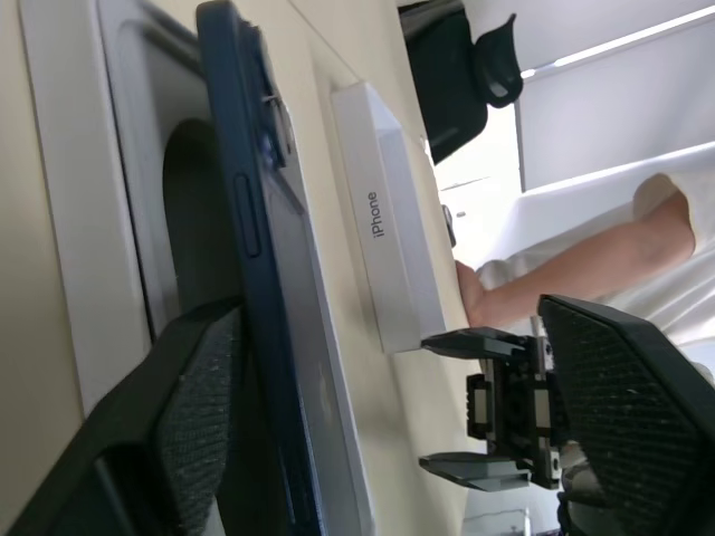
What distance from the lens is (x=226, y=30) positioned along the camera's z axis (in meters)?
0.090

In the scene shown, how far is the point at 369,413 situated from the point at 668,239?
0.742 metres

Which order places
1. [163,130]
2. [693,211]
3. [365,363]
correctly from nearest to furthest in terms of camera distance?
[163,130]
[365,363]
[693,211]

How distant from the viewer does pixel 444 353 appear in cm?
27.1

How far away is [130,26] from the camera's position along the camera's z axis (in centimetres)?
10.1

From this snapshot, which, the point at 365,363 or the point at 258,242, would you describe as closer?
the point at 258,242

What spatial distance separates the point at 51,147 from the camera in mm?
94

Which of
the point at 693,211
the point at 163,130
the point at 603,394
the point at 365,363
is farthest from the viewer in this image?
the point at 693,211

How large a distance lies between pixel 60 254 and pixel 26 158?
0.022 metres

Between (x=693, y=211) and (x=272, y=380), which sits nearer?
(x=272, y=380)

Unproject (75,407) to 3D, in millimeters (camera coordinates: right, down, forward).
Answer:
(-58, 28, 90)

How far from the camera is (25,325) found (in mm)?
84

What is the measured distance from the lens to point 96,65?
0.092 metres

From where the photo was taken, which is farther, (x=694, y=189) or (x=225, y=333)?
(x=694, y=189)

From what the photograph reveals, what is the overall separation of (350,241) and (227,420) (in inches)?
9.25

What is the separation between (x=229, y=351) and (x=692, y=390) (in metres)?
0.073

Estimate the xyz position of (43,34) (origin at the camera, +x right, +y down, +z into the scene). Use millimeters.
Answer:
(-69, -52, 96)

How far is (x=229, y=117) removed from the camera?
0.090 meters

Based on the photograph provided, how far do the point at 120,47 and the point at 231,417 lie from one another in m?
0.084

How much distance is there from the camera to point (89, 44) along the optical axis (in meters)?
0.093

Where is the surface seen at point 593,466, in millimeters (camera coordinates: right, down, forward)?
(44, 36, 81)

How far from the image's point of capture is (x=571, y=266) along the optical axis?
77.7 centimetres

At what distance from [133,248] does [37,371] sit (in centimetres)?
3.0
